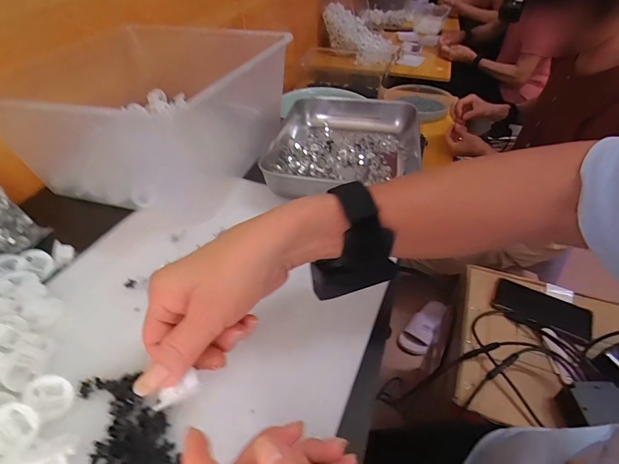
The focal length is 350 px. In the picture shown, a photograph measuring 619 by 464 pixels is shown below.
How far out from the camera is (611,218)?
0.725 feet

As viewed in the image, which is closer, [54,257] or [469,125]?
[54,257]

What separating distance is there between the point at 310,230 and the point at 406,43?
6.243 feet

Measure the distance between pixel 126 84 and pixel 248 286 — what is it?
1.784ft

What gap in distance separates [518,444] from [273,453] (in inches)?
10.38

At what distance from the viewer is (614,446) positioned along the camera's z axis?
224 mm

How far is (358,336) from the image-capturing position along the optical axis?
310mm

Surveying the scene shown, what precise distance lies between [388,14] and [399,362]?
2.062 metres

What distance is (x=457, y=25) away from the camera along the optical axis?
1901 millimetres

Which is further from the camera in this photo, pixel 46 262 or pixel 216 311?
pixel 46 262

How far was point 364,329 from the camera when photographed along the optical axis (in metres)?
0.312

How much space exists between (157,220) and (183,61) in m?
0.332

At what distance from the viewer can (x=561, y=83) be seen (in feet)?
2.563

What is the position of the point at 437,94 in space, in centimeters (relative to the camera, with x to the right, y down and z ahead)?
(46.8, -50.3, 127.8)

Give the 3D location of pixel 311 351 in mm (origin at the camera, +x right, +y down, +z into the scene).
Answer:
(2, 105, 307)

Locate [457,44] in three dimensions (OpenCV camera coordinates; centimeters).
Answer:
(71.7, -90.6, 168.9)

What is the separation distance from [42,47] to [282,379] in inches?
21.93

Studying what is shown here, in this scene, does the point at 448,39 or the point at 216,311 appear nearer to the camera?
the point at 216,311

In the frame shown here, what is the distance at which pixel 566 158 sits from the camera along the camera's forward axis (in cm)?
25.3

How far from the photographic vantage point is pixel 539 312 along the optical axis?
63.3 centimetres

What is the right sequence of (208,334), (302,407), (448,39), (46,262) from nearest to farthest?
(208,334) → (302,407) → (46,262) → (448,39)

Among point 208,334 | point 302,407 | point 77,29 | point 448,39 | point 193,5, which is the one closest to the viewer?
point 208,334

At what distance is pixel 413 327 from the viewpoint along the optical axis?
112.2 cm
